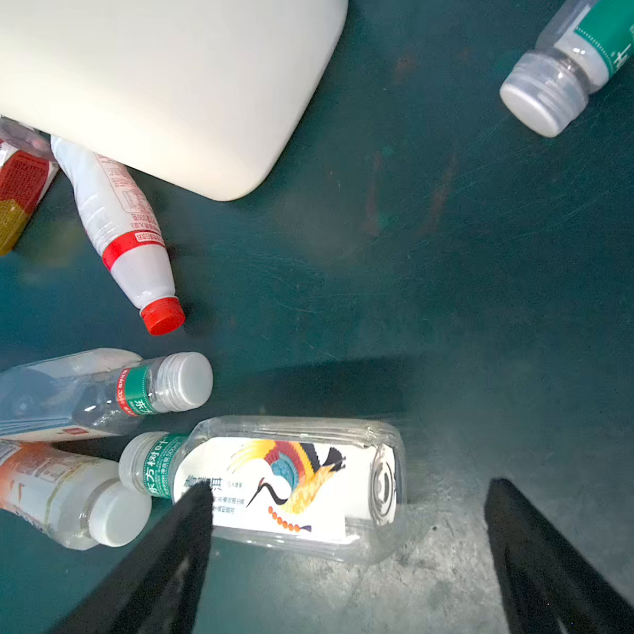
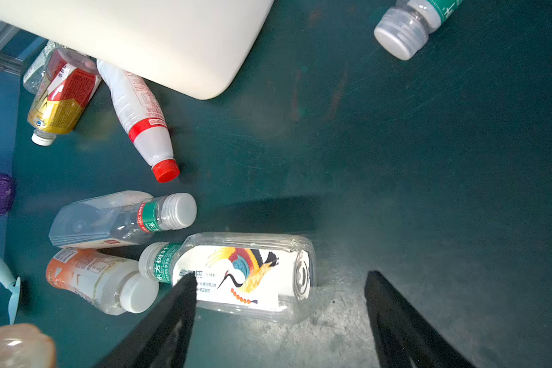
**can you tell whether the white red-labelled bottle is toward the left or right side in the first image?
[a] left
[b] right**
[a] left

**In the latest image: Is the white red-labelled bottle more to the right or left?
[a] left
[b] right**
[a] left

